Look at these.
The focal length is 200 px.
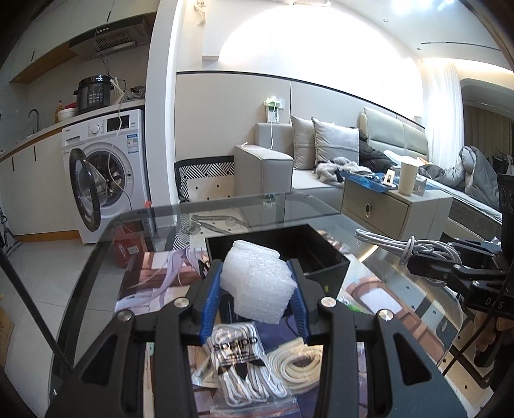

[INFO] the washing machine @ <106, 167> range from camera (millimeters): 920
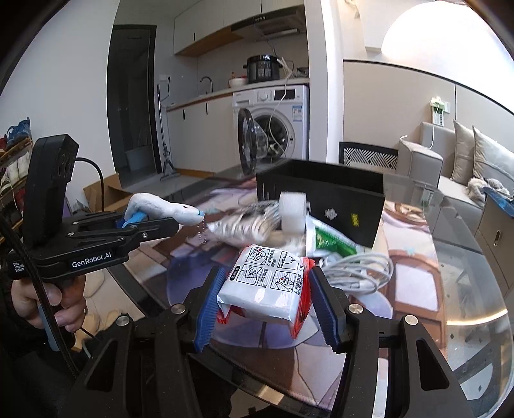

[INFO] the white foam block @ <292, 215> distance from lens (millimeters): 178
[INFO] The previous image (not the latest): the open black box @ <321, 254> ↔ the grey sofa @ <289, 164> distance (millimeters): 819
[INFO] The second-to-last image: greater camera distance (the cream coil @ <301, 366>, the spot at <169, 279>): spot at <169, 279>
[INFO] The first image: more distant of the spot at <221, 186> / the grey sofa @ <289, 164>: spot at <221, 186>
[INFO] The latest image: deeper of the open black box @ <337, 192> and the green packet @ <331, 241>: open black box
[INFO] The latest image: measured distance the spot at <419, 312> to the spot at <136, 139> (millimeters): 3931
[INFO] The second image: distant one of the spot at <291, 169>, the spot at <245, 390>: spot at <291, 169>
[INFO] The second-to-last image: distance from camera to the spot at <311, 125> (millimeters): 1478
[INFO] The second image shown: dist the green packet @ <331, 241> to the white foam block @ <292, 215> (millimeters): 50
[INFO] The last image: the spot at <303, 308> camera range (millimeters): 103
